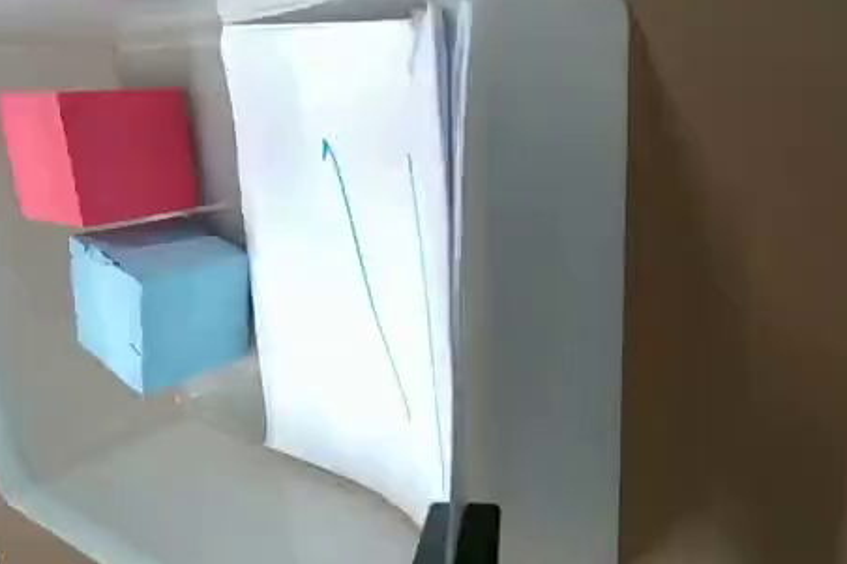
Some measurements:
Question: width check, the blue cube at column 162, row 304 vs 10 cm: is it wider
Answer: nope

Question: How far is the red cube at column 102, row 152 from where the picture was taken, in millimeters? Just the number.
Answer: 331

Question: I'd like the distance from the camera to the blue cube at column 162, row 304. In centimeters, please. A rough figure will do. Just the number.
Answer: 33

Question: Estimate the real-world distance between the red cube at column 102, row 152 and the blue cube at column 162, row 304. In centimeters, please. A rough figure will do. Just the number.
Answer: 7

